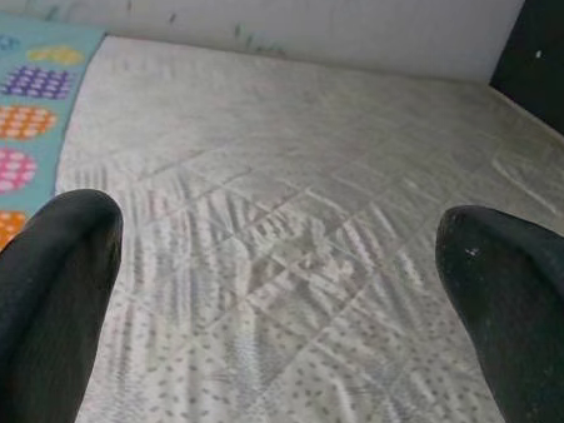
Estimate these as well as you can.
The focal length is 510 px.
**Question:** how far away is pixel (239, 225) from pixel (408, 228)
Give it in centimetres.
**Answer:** 27.8cm

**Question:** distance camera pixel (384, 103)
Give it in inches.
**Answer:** 50.2in

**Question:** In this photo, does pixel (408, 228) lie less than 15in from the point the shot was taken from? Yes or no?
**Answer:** no

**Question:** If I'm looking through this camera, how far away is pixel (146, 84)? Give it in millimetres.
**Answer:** 1051mm

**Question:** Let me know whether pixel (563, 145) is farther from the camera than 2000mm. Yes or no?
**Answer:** no

